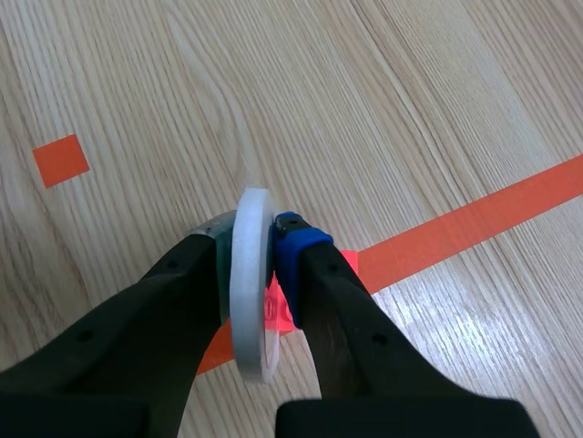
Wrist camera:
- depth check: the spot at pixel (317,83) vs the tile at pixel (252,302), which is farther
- The spot at pixel (317,83) is deeper.
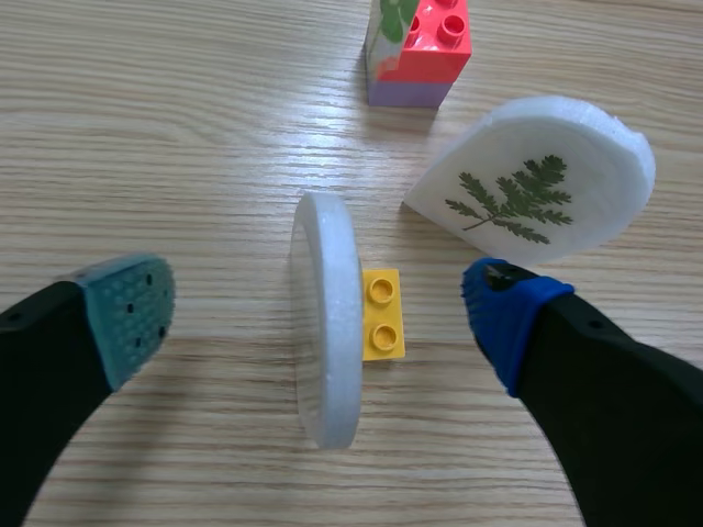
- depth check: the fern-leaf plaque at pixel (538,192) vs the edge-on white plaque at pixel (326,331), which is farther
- The fern-leaf plaque is deeper.
